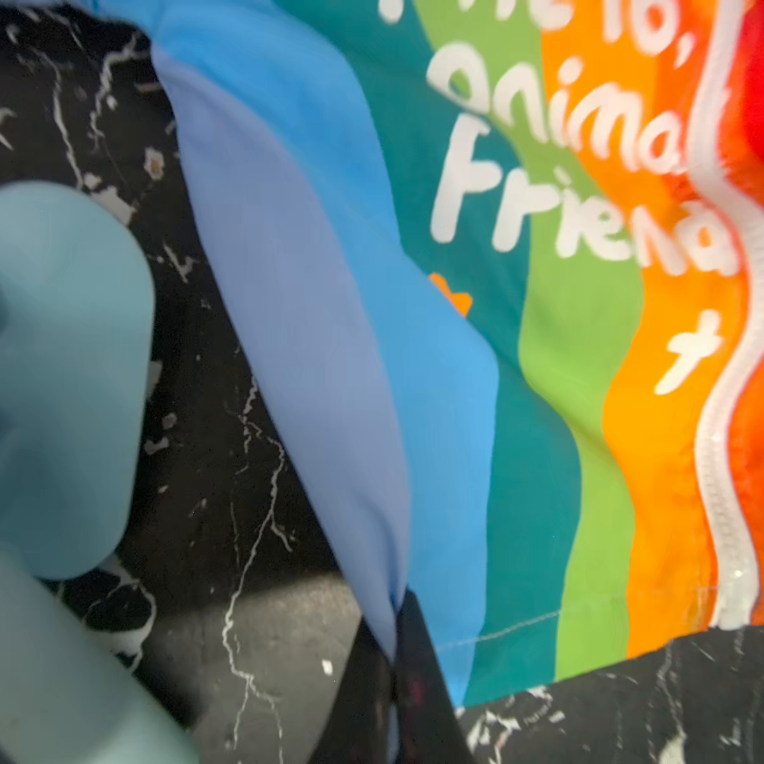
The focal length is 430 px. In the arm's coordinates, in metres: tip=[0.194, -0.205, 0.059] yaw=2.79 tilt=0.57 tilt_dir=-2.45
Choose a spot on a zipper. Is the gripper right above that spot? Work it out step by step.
Zipper: at (731, 394)
Where the gripper would land: (352, 540)
Error right in the picture ≈ 0.137 m
Error up in the picture ≈ 0.043 m
Picture right, in the arm's axes = (cos(yaw), sin(yaw)) = (cos(2.79), sin(2.79)) = (-0.939, 0.344)
Picture up, in the arm's axes = (-sin(yaw), cos(yaw)) = (-0.344, -0.939)
Move = error right × picture right + error up × picture up = 0.137 × (-0.939, 0.344) + 0.043 × (-0.344, -0.939) = (-0.143, 0.007) m
Goal = tip + move = (0.194, -0.205) + (-0.143, 0.007) = (0.051, -0.198) m
Distance to move = √((-0.143)² + 0.007²) = 0.143 m
Lined up (within 0.02 m)? 0.143 ≥ 0.02, so no
